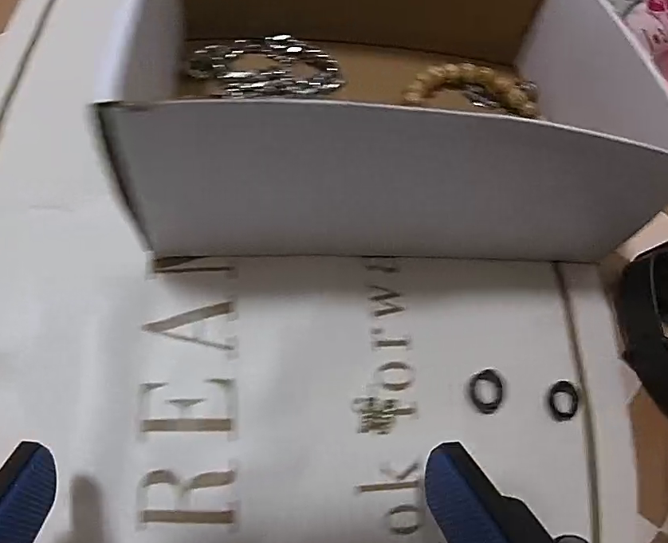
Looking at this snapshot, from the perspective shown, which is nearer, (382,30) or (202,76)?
(202,76)

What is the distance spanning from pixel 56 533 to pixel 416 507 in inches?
4.21

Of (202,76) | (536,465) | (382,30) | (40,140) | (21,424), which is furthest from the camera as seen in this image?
(382,30)

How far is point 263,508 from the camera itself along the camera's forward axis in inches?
4.94

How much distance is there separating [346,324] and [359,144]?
6.3cm

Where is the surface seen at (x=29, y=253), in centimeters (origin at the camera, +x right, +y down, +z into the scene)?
(-10.4, -0.8, 14.5)

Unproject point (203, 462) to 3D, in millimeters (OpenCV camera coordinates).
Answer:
(-36, 54, 128)

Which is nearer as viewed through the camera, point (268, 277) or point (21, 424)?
point (21, 424)

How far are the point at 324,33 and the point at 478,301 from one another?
13.8 centimetres

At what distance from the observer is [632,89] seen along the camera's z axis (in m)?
0.155

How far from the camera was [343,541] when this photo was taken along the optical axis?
4.94 inches

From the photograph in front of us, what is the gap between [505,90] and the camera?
0.701 feet

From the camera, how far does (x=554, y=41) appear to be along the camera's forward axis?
19.8 centimetres

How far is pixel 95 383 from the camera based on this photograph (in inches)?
5.17

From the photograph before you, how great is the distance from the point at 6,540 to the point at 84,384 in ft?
0.214

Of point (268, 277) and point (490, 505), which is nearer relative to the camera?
point (490, 505)

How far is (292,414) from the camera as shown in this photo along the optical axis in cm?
13.9

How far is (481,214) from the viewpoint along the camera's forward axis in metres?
0.147

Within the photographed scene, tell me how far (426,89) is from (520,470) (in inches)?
6.27

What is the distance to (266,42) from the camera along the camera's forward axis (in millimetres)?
205

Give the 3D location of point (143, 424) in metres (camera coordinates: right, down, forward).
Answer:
(-0.054, 0.045, 0.129)

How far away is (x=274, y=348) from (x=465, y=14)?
17.9 centimetres

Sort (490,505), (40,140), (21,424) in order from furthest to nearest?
(40,140)
(21,424)
(490,505)
